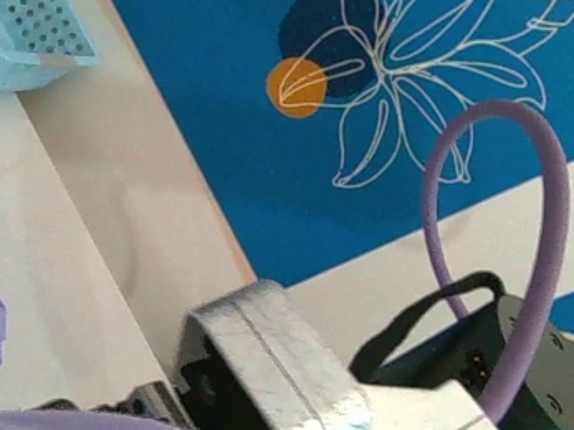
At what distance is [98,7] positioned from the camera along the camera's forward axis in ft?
2.271

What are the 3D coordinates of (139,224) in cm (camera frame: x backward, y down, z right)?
(-73.1, 1.0, -16.8)

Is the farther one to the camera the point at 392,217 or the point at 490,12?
the point at 392,217

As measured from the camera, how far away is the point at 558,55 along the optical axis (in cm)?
65.0

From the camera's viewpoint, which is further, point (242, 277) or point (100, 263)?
point (242, 277)

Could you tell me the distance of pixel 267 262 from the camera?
72.2 cm

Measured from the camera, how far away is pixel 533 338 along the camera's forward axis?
0.204 m

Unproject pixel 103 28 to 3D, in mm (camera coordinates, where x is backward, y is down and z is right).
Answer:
(-696, -201, -199)

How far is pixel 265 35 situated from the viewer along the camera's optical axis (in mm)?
677

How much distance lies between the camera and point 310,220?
2.320ft

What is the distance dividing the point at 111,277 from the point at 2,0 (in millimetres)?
327

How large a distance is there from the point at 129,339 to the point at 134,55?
30.4 cm

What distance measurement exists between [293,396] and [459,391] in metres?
0.067

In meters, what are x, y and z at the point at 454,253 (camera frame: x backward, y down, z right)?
(-0.694, 0.041, 0.170)

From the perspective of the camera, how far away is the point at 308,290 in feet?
2.370

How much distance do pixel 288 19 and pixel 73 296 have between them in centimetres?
34.9

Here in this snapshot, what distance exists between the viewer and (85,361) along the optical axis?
568mm

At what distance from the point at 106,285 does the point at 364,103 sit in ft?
1.064

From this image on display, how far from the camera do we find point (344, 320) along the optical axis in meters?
0.723

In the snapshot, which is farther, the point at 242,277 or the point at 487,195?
the point at 242,277

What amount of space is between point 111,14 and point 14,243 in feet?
0.934
